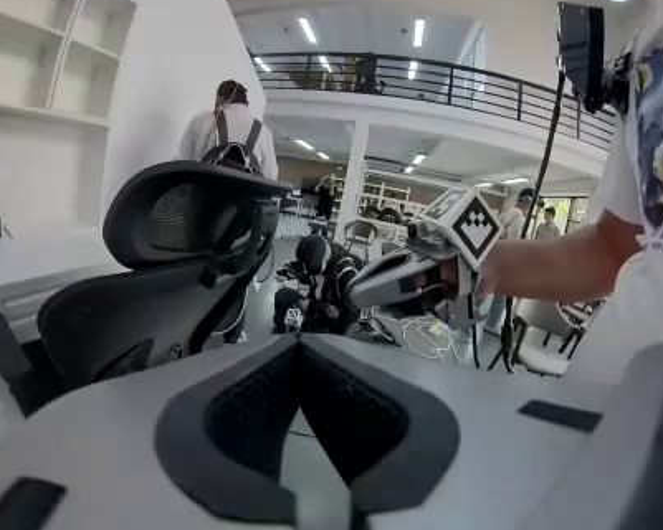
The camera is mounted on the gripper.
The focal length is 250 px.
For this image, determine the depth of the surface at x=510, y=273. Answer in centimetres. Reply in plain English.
I'd estimate 29.9 cm.
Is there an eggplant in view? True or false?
False
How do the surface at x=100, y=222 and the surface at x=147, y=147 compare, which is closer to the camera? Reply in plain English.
Closer: the surface at x=100, y=222
